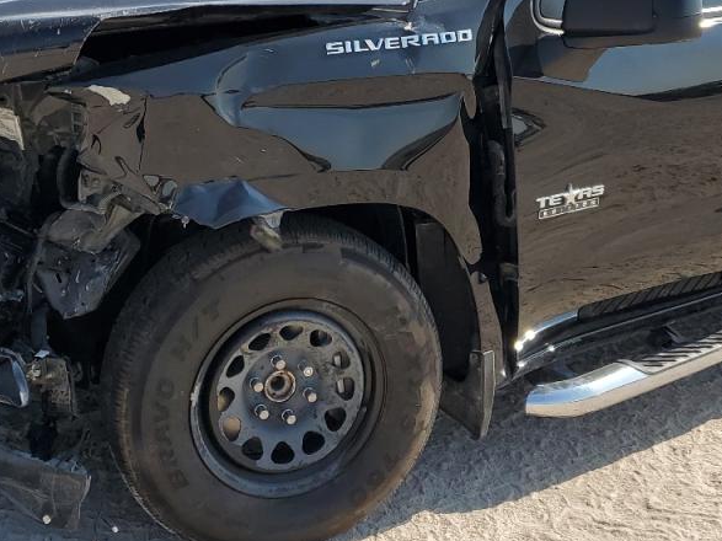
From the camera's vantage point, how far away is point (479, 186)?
332 centimetres

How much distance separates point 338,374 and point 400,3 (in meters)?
1.00

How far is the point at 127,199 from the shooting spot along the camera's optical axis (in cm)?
286

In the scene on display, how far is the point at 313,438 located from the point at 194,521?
373mm

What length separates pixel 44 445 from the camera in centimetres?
305

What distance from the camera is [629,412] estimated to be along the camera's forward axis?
4278 millimetres

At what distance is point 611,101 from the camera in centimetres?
343

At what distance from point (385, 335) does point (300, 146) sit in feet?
1.92

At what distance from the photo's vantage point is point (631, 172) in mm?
3549

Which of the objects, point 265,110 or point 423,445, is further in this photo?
point 423,445

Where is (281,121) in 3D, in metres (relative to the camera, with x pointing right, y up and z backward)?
(-0.19, 0.36, -2.95)

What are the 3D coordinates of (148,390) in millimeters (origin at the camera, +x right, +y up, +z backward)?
(-508, -285, -2998)

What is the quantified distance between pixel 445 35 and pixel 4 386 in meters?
1.39

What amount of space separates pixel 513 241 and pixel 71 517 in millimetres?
1344

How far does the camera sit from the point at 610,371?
365cm

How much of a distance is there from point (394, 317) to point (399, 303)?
4 cm

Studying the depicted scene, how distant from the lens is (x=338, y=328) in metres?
3.22

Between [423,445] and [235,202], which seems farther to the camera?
[423,445]

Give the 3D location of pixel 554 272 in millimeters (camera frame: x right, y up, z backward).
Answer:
(555, -5, -3502)

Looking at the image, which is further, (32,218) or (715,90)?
(715,90)

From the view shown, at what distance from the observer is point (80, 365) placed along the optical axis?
10.3 ft
